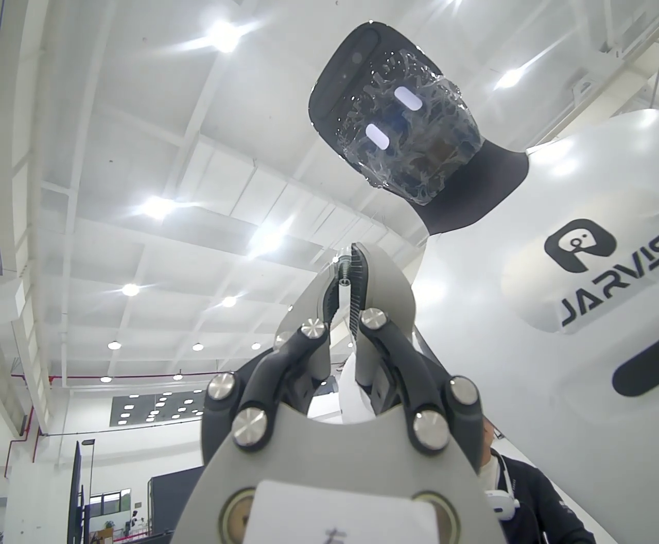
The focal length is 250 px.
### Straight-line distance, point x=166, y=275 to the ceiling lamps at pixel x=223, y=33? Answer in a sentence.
My estimate is 3.72 m.

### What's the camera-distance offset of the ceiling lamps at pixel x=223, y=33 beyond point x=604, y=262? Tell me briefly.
by 2.45 m

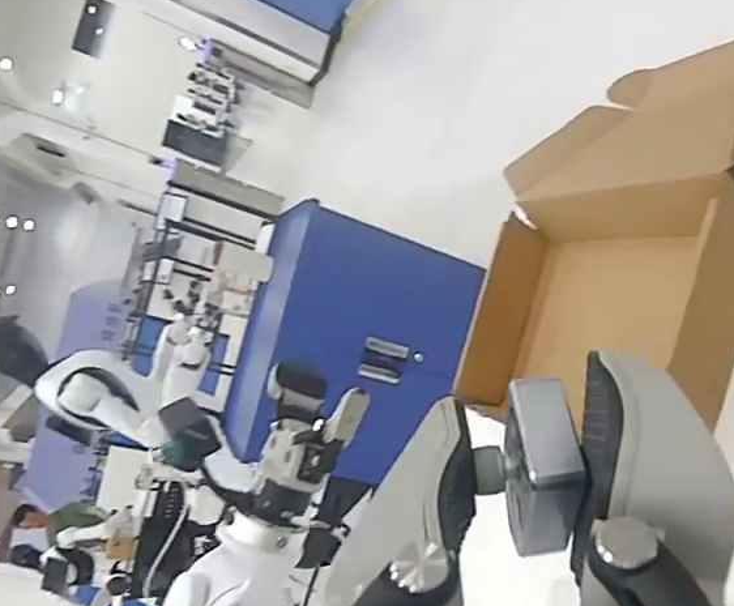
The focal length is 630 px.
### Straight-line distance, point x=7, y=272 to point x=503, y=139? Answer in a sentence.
My estimate is 5.96 m.

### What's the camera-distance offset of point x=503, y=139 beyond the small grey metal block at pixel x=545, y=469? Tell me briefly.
by 2.45 m

